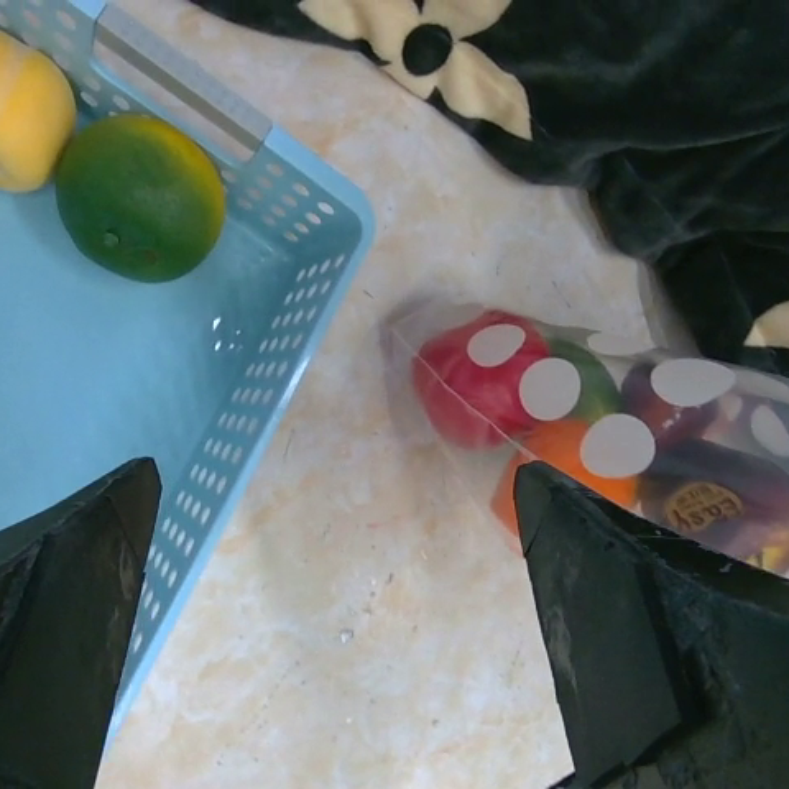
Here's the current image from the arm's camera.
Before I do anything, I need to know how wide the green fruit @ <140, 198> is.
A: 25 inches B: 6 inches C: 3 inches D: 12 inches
C
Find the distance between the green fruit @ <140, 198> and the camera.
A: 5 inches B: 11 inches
B
